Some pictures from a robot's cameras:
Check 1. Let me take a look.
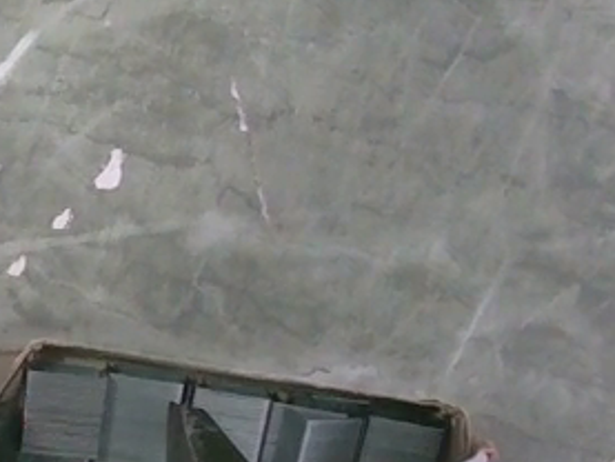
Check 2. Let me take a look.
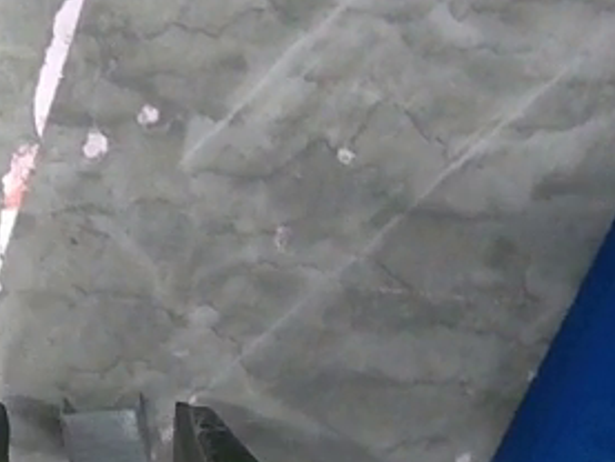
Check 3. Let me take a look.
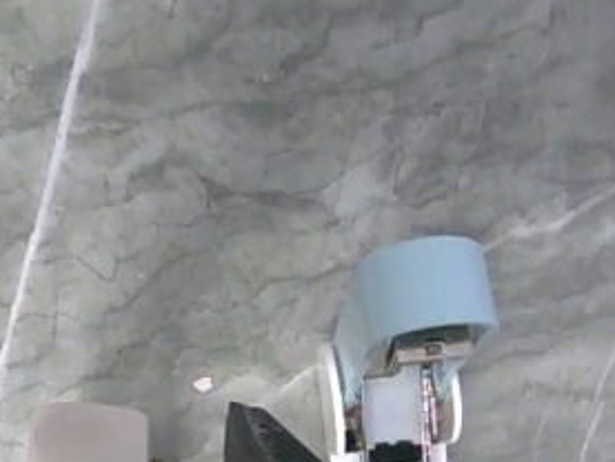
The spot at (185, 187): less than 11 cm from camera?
No.

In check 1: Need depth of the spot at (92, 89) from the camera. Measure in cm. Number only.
14.9

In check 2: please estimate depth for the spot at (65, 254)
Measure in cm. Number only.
14.3

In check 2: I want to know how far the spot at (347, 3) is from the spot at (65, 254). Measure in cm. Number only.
5.4

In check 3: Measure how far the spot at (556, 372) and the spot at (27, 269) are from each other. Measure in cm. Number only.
12.9

